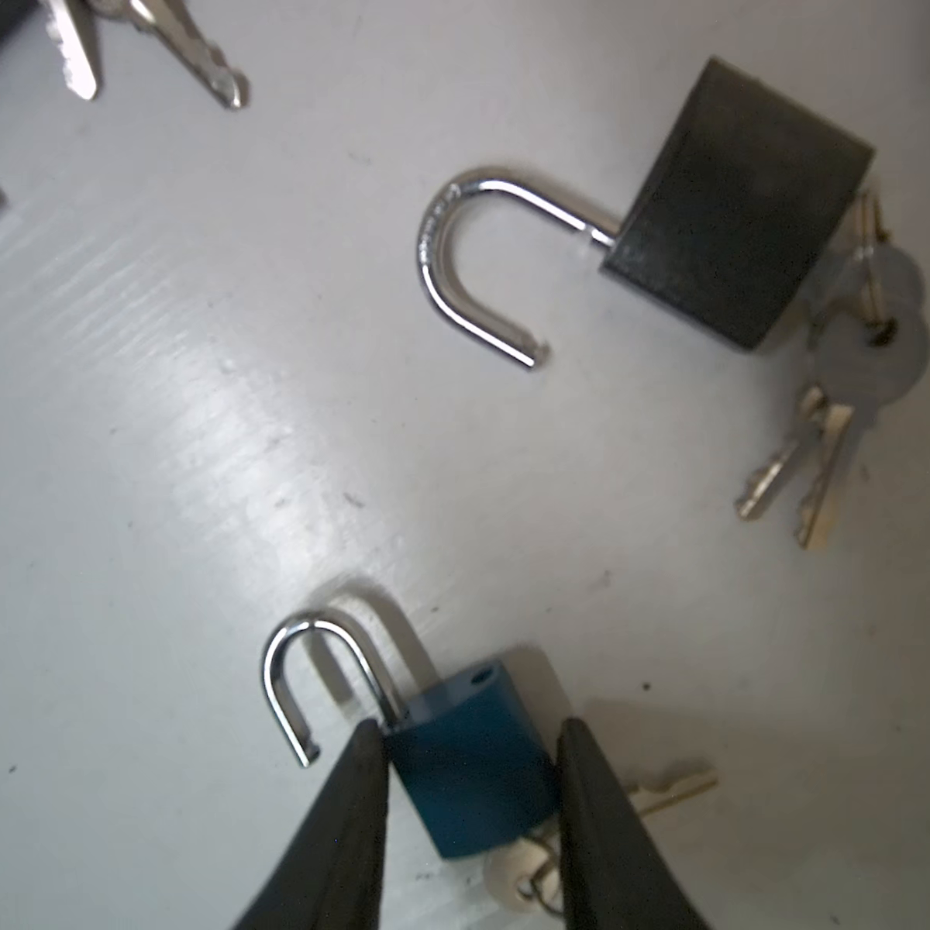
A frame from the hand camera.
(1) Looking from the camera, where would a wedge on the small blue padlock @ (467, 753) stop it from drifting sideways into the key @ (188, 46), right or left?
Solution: left
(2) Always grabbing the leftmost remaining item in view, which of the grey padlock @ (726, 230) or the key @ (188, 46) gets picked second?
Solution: the grey padlock
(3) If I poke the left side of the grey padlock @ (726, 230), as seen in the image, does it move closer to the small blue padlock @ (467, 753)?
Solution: no
